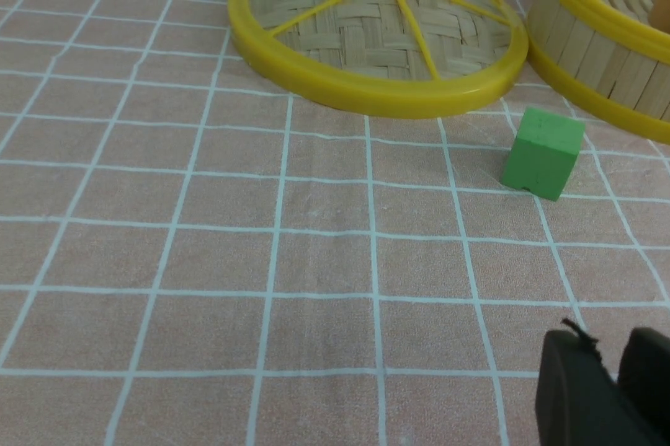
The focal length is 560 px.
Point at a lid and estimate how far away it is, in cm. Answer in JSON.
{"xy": [381, 100], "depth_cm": 33.7}
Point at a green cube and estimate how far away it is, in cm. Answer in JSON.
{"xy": [542, 152], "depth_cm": 29.9}
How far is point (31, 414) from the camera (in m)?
0.19
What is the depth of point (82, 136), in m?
0.29
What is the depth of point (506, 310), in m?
0.26
